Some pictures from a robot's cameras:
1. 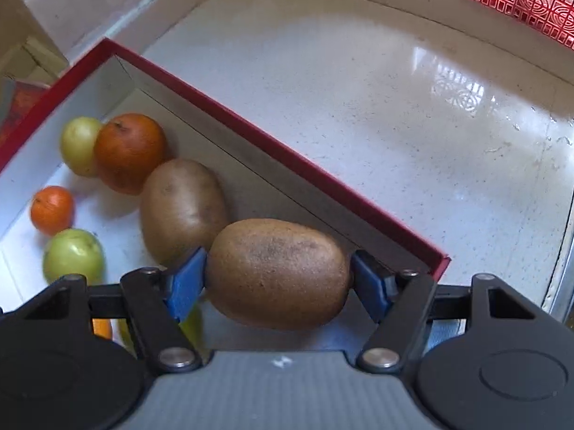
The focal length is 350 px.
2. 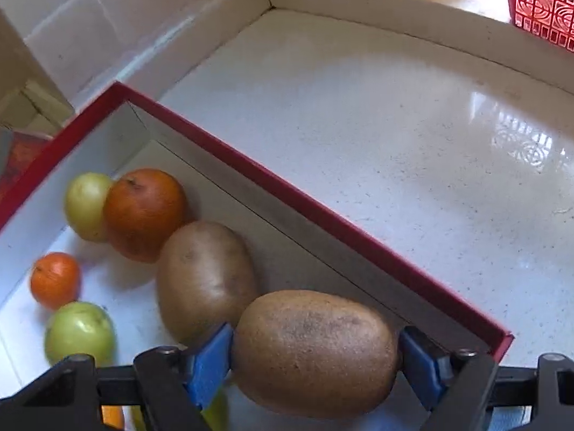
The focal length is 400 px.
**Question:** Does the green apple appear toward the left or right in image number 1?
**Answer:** Left.

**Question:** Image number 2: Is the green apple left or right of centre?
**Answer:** Left.

